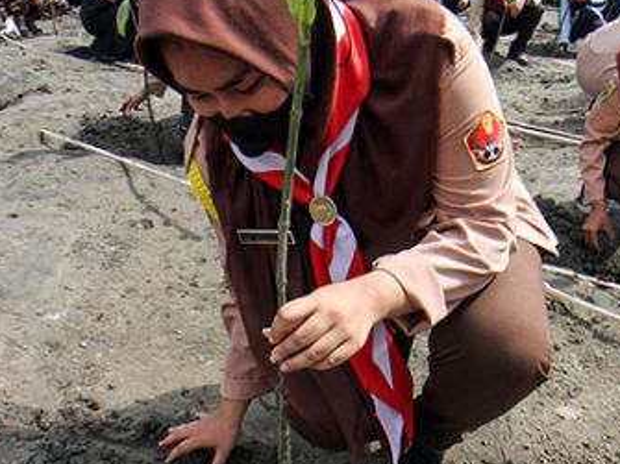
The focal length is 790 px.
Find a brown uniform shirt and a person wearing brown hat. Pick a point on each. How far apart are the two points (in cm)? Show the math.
Brown uniform shirt: at (448, 228), depth ≈ 112.3 cm
Person wearing brown hat: at (354, 206), depth ≈ 117.1 cm
Difference in the image plane ≈ 13.7 cm
Depth difference = 117.1 − 112.3 = 4.8 cm
Straight-line distance = √(difference in the image plane² + depth difference²) = √(13.7² + 4.8²) = 14.5 cm
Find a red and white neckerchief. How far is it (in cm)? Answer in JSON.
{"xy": [339, 233], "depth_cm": 115.5}
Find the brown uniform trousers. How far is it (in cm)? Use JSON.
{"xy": [472, 361], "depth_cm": 118.4}
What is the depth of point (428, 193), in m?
1.153
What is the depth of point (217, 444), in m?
1.371
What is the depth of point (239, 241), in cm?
119.4
